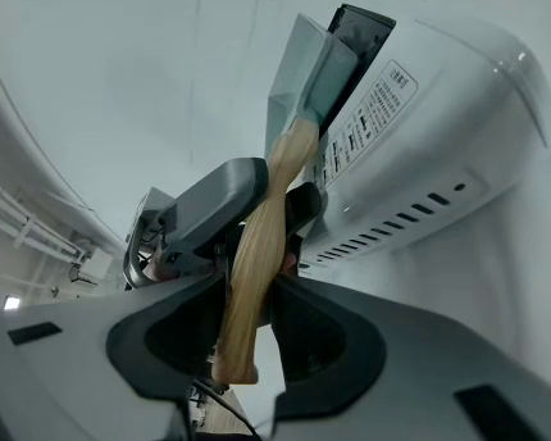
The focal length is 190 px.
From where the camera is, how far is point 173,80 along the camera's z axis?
1.148ft

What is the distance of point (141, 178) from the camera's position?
31.36 inches

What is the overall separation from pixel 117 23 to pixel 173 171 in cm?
55.2

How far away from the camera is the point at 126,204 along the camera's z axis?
1057mm

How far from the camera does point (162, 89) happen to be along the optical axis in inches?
14.68

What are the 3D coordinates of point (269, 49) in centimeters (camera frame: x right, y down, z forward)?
(-0.1, -31.9, 27.9)

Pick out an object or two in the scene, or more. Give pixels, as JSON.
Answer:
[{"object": "stove", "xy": [426, 149]}, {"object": "pan", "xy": [304, 83]}]

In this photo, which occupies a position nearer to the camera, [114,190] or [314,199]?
[314,199]

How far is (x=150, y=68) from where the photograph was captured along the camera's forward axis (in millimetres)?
319

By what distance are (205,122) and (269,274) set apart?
1.636 ft

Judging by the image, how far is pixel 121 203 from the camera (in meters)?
1.05

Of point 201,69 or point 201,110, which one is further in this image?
point 201,110

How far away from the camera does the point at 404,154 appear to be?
0.281 feet

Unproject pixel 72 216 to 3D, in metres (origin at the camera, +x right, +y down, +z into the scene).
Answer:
(-1.769, 0.058, 1.194)

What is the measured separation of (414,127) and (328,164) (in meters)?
0.08

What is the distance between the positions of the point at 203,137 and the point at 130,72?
0.28 metres

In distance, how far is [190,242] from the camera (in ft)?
0.40
